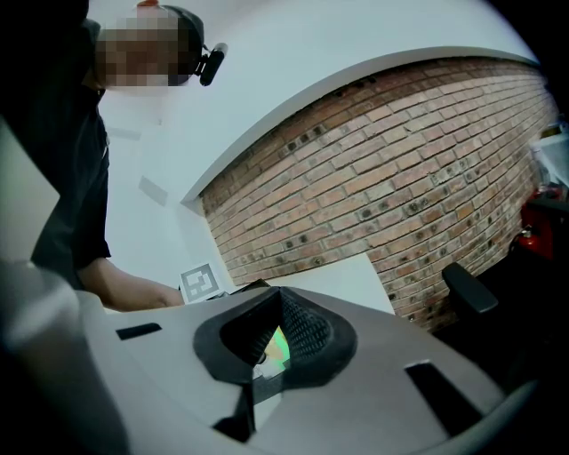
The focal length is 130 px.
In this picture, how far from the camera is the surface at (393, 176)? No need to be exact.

43 centimetres, roughly.

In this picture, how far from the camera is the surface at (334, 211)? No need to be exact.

54 centimetres, roughly.

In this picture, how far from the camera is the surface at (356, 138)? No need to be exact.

46 centimetres, roughly.

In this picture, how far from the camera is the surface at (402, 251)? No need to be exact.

44 centimetres, roughly.

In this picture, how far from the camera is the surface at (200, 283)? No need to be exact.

18 centimetres, roughly.

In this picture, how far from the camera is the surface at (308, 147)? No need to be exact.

55 centimetres, roughly.

